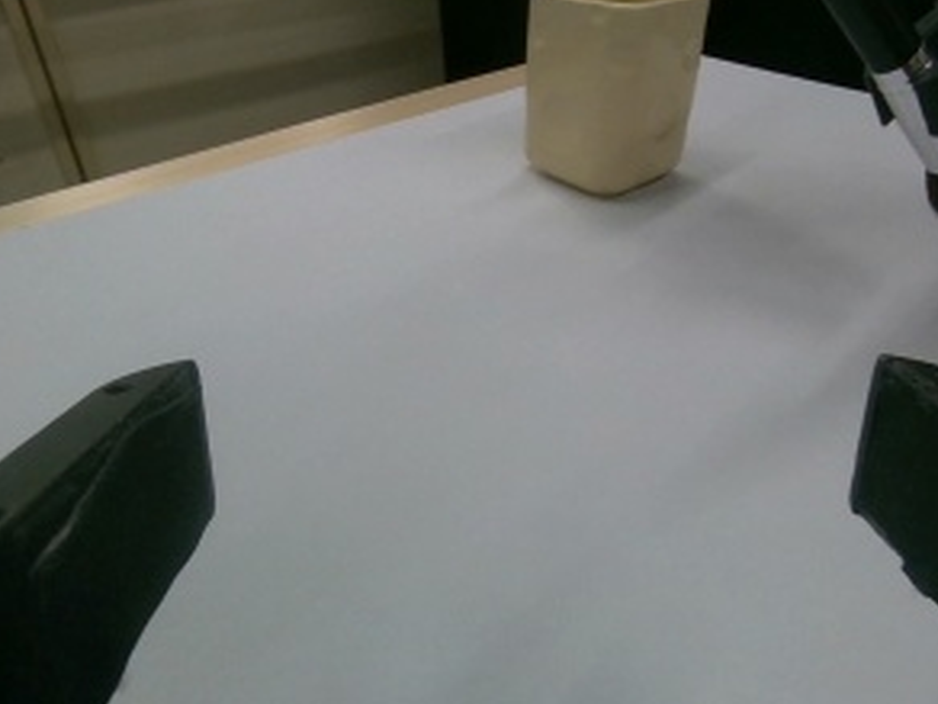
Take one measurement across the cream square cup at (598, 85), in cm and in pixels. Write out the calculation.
True size ≈ 9.6 cm
Opposite edges: (528, 85), (695, 85)
Size in pixels = 695 − 528 = 167 px
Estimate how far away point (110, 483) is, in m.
0.07
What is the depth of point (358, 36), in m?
1.65
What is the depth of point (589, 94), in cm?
38.2
